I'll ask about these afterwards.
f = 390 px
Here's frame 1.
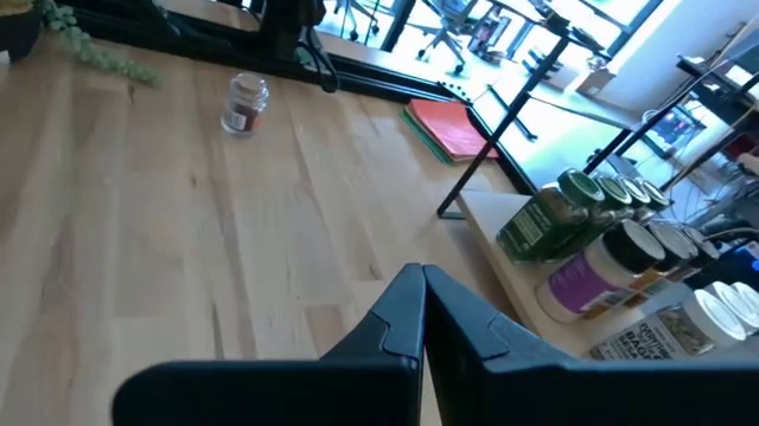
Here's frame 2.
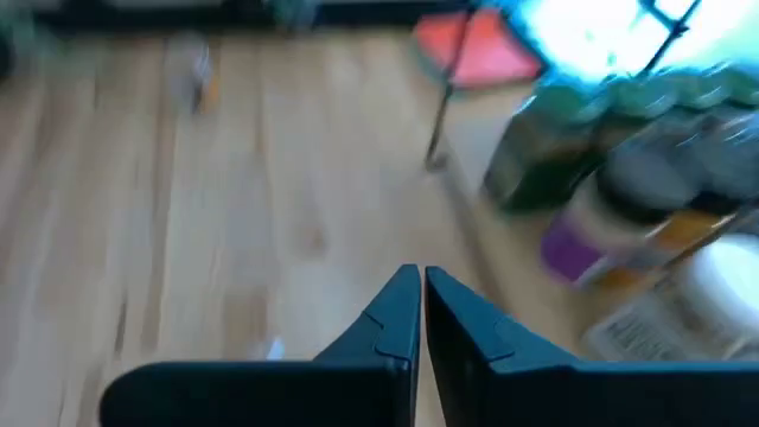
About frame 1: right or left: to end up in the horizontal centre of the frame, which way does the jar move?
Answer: left
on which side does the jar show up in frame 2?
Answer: right
